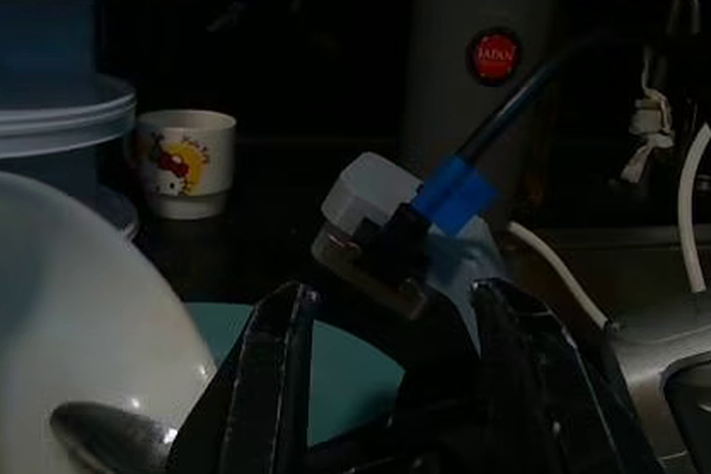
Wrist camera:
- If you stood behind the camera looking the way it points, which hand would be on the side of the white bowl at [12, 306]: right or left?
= left
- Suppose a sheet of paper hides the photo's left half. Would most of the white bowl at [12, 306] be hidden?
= yes
